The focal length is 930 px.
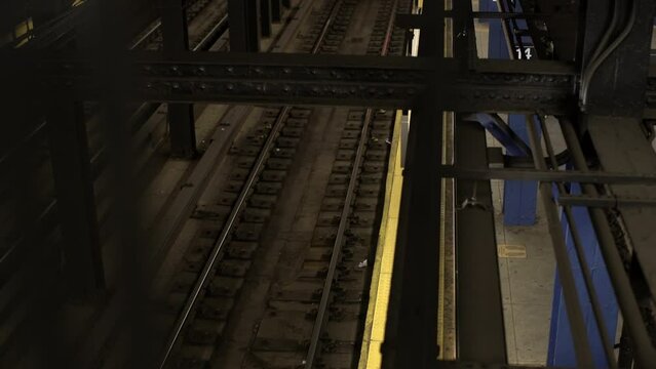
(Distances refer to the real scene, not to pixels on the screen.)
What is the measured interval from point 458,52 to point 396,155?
19.9 ft

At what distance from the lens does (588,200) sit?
4.21 metres

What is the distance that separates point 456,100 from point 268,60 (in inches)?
53.1

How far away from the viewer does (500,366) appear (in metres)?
3.38

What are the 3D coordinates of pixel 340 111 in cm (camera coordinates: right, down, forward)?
(19, -111, 1402)

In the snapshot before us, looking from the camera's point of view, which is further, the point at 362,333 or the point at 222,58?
the point at 362,333

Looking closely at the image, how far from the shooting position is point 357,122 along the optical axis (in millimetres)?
13414

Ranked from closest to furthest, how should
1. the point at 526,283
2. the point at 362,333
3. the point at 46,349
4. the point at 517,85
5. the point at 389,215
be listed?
the point at 46,349 < the point at 517,85 < the point at 362,333 < the point at 389,215 < the point at 526,283

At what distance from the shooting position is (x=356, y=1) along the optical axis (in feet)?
62.9

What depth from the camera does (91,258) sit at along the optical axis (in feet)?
7.75

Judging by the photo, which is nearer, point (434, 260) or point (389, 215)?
point (434, 260)

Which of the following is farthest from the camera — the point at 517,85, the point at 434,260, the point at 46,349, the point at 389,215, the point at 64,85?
the point at 389,215

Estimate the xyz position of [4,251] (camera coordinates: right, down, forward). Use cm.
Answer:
(-27, 6, 78)

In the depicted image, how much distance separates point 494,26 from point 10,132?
1687cm

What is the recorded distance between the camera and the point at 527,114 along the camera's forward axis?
600 cm

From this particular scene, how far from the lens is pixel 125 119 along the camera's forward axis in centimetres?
81

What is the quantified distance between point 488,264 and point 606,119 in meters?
1.45

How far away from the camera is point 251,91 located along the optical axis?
655 centimetres

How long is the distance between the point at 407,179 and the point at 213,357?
452cm

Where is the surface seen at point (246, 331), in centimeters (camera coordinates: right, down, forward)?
(-76, 138, 873)

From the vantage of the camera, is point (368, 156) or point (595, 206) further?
point (368, 156)

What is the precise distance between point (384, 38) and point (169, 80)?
10500 mm

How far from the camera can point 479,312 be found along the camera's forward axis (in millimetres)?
3938
